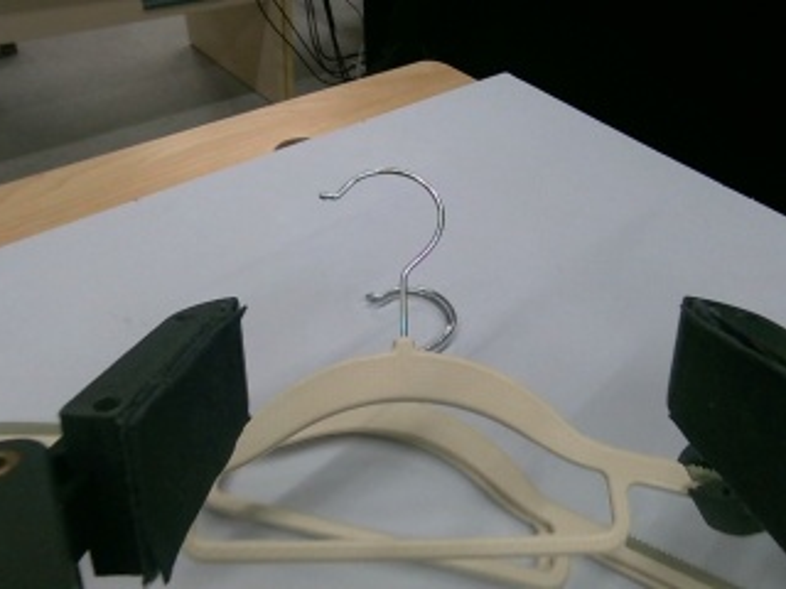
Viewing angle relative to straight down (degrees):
44
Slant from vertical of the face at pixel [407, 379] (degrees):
45
